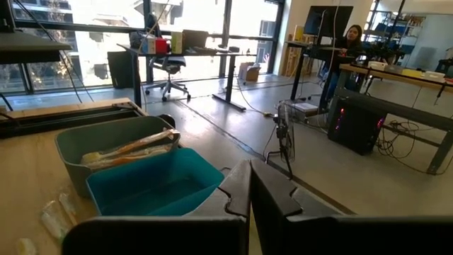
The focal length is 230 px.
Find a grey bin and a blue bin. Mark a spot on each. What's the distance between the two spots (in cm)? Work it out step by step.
Grey bin: at (96, 137), depth ≈ 46.8 cm
Blue bin: at (159, 186), depth ≈ 43.2 cm
Gap across the image ≈ 16.8 cm
Depth gap = 46.8 - 43.2 = 3.6 cm
Distance = sqrt(gap across the image^2 + depth gap^2) = sqrt(16.8^2 + 3.6^2) = 17.2 cm
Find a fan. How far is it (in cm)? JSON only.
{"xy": [282, 117], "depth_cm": 193.2}
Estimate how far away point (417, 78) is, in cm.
219.4
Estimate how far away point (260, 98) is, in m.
3.84
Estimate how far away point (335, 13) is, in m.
2.61
